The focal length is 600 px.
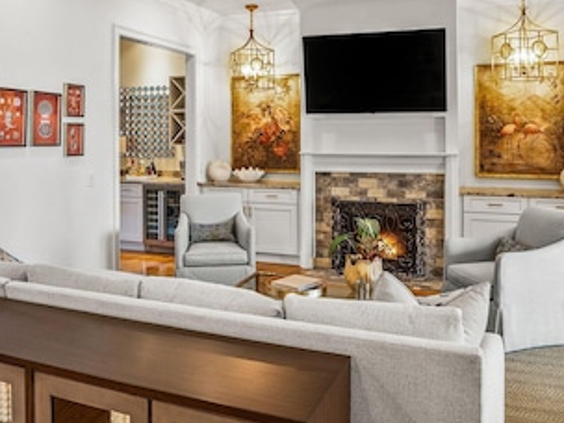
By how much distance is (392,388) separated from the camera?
1.96 meters

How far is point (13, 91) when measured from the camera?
3.98 metres

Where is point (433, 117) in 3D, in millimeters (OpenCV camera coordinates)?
(1493, -948, 5992)

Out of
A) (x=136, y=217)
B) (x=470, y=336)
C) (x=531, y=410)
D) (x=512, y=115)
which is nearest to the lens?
(x=470, y=336)

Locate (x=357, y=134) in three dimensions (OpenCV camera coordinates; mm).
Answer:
(772, -818, 6246)

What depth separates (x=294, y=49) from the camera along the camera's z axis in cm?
661

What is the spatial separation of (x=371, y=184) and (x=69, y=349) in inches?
184

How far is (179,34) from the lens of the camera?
6.04m

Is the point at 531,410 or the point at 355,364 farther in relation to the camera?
the point at 531,410

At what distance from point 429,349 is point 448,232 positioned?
164 inches

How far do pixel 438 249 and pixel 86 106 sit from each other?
11.8 ft

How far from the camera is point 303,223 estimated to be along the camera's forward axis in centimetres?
638

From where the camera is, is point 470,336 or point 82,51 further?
point 82,51

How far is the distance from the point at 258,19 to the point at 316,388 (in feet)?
18.4

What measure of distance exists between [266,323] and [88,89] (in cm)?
336

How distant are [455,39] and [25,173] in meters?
4.01

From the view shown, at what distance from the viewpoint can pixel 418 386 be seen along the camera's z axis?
1.93 metres

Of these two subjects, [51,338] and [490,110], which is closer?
[51,338]

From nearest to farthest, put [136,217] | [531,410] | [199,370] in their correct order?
[199,370]
[531,410]
[136,217]

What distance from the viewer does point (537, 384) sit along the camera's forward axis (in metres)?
3.52

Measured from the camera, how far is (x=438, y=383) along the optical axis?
1.92 metres

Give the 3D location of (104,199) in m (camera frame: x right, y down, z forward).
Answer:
(-1.52, -0.11, 5.01)

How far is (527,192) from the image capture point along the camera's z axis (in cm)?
564
